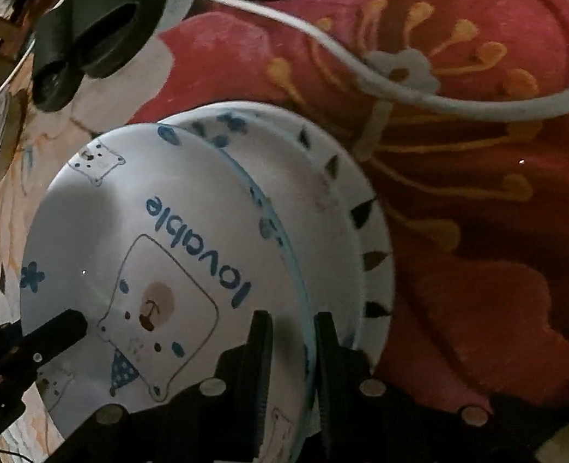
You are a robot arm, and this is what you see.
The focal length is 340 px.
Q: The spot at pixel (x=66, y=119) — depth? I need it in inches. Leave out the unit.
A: 11.5
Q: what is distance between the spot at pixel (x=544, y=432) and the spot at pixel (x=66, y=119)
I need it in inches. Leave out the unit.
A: 18.8
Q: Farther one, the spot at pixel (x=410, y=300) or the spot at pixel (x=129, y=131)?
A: spot at pixel (x=410, y=300)
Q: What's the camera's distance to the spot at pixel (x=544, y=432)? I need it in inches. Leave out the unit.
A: 4.7
